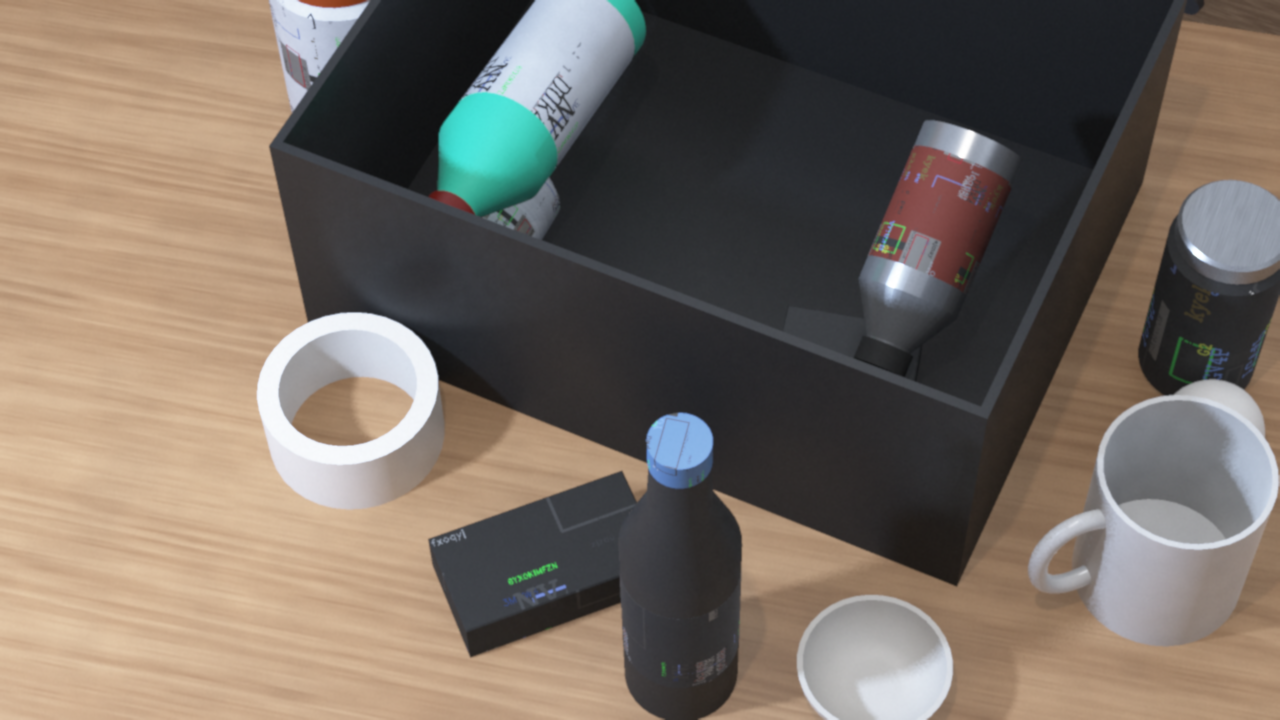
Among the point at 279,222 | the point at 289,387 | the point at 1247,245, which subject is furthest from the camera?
the point at 279,222

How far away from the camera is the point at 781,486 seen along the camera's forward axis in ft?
4.55

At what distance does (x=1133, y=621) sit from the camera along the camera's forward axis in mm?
1353

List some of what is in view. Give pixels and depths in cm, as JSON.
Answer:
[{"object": "bottle", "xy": [534, 101], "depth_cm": 141.6}]

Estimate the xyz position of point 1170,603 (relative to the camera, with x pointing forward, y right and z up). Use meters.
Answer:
(1.328, 0.273, -0.125)

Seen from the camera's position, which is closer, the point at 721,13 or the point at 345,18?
the point at 345,18

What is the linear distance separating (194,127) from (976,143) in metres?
0.49

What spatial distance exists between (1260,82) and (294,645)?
67.9 centimetres

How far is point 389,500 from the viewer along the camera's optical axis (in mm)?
1423

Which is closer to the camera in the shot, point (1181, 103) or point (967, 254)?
point (967, 254)

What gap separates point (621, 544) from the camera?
48.98 inches

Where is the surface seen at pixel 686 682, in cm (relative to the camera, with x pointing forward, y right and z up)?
(130.9, 2.4, -16.3)

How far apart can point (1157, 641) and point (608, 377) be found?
322mm

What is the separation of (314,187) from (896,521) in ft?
1.16

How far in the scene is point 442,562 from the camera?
1367 mm

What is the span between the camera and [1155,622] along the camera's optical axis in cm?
134.7

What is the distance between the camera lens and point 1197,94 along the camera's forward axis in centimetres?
157.3

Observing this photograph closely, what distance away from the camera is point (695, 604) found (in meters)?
1.24
